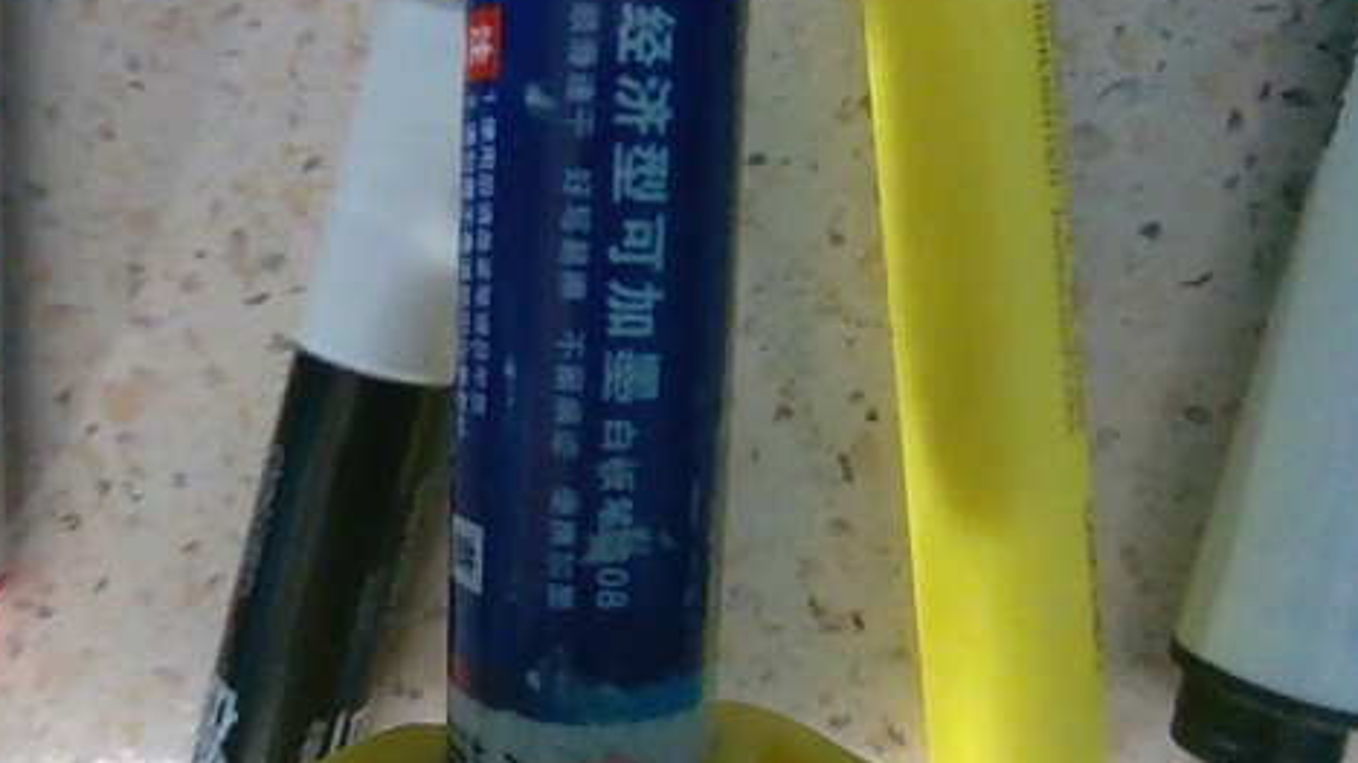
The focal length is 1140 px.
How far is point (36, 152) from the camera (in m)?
0.110
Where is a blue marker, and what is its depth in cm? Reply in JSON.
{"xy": [587, 294], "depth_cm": 6.7}
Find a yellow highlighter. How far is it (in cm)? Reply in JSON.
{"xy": [970, 236], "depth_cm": 9.2}
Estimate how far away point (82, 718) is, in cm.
11.8
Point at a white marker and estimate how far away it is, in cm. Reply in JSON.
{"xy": [1333, 410], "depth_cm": 8.5}
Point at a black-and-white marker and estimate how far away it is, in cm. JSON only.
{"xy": [346, 526], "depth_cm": 9.8}
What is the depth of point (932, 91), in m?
0.092
